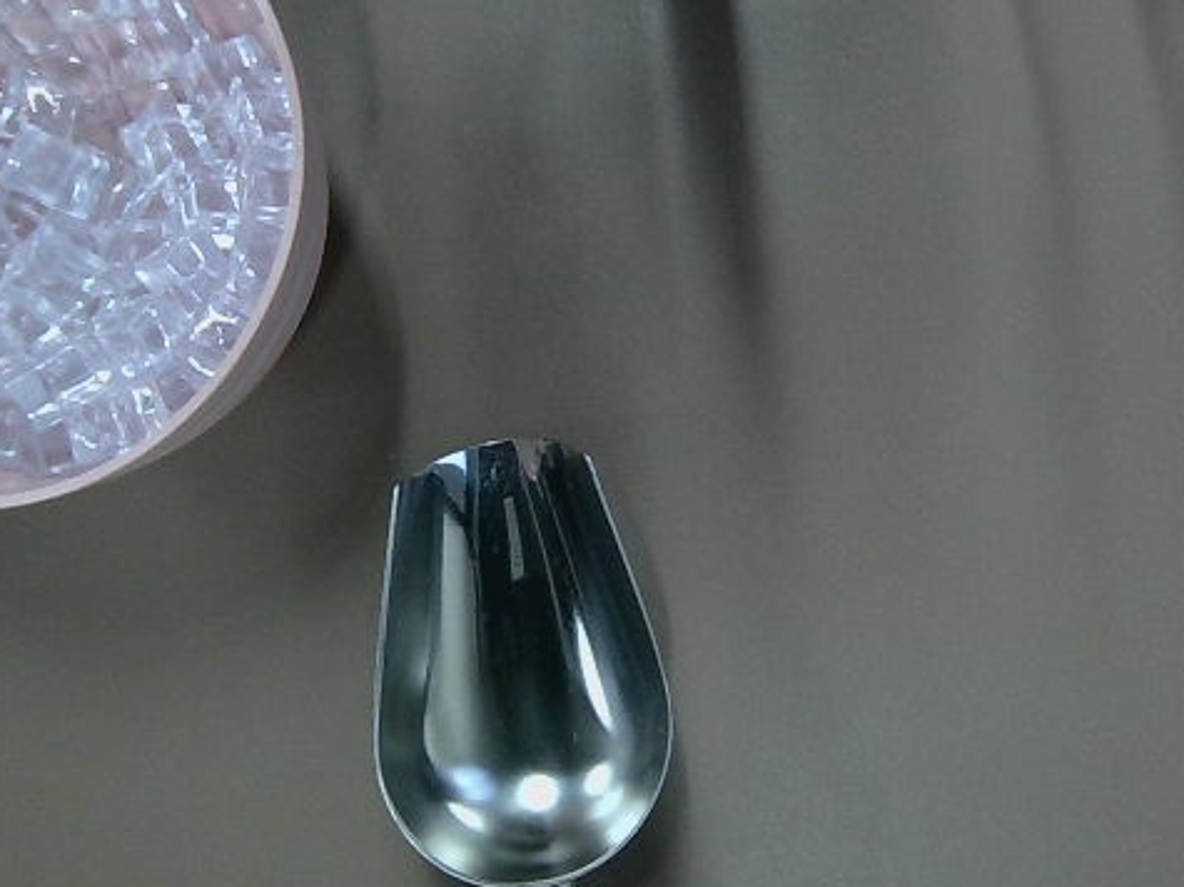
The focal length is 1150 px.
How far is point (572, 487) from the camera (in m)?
0.40
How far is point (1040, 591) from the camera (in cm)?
39.4
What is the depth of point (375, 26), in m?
0.43
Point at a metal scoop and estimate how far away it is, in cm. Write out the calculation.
Position in the image: (524, 706)
Endpoints: (375, 736), (669, 736)
Size in pixels = 669 − 375 = 294 px
Real size ≈ 9.6 cm
Depth = focal length × real size / size in pixels = 1150 × 9.6 / 294 = 37.6 cm
